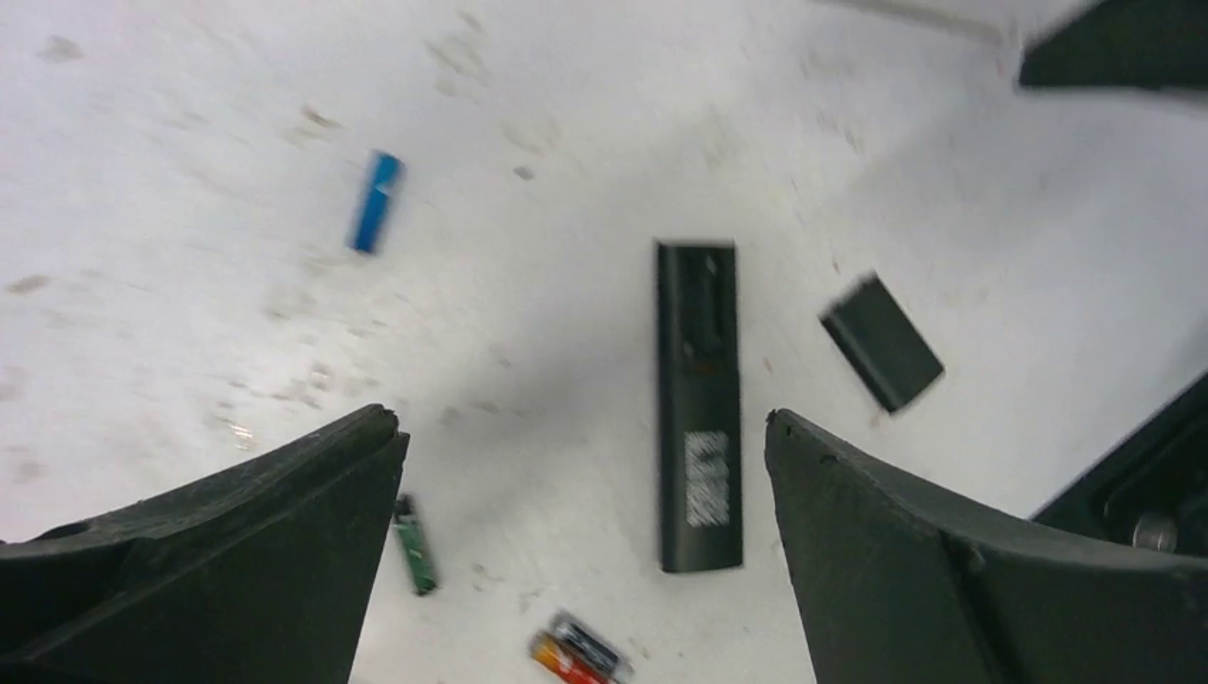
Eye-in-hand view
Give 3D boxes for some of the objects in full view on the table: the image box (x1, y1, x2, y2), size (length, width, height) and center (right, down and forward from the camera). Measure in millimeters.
- long black rectangular box: [657, 244, 742, 573]; [145, 37, 16]; [42, 29, 284] mm

